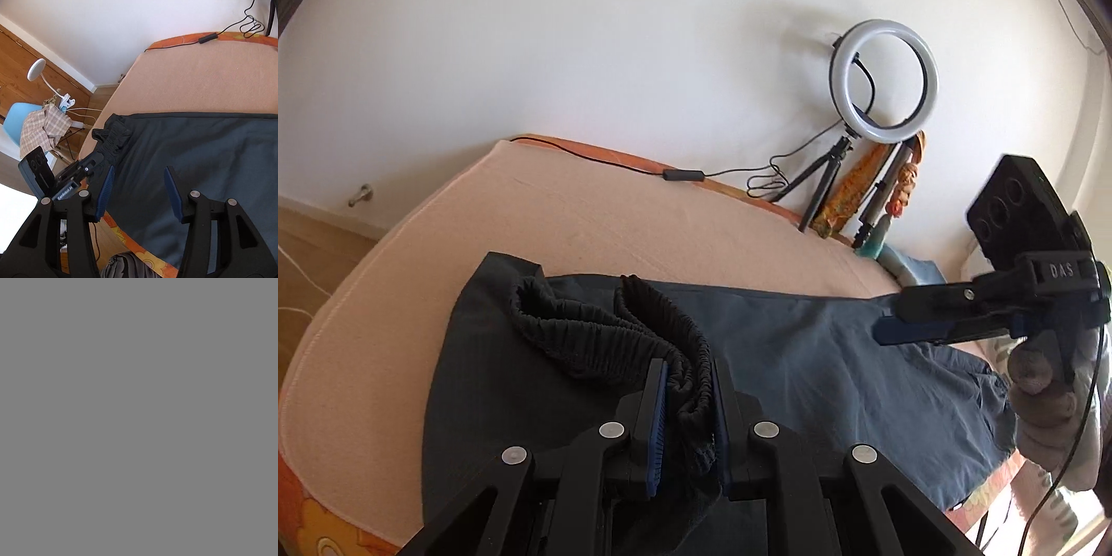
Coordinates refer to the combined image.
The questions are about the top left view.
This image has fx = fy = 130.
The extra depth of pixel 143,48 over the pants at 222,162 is 0.413 metres.
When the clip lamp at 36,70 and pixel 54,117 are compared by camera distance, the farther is pixel 54,117.
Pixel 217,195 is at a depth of 0.147 metres.
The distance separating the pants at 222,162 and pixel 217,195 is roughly 0.047 metres.
